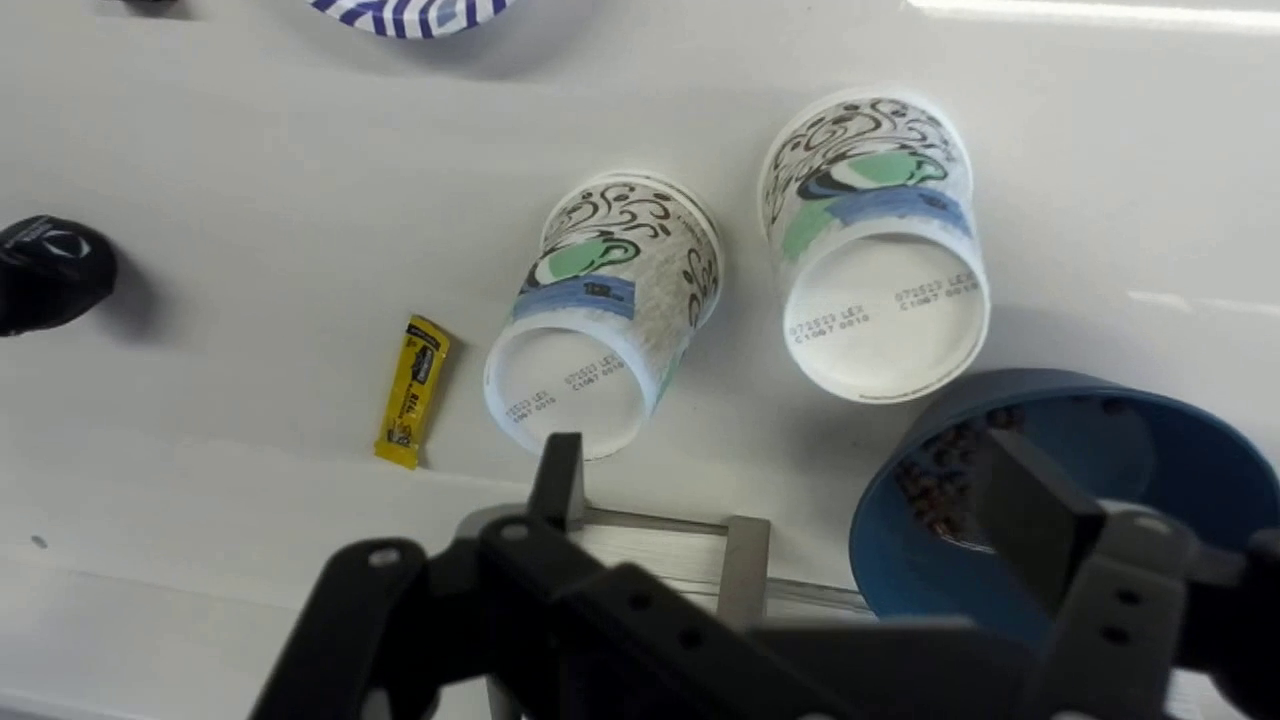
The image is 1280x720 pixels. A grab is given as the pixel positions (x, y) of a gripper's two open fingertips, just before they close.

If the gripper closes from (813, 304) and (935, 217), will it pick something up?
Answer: No

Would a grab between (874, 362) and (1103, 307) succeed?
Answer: No

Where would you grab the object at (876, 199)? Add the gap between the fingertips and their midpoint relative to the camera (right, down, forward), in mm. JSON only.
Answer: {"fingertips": [[750, 279], [1006, 232]], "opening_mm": 85, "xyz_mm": [78, -37, 252]}

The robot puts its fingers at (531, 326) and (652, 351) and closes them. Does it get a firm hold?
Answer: No

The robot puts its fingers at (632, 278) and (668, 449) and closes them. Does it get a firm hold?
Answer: No

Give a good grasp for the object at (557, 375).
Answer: [[490, 290], [696, 383]]

